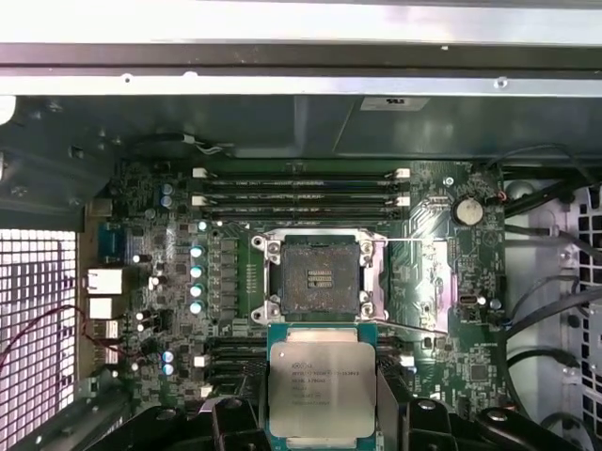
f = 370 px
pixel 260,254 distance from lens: 28.3 cm
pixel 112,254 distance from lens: 27.6 cm
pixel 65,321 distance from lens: 23.2 cm
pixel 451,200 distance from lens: 28.7 cm
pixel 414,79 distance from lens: 13.7 cm
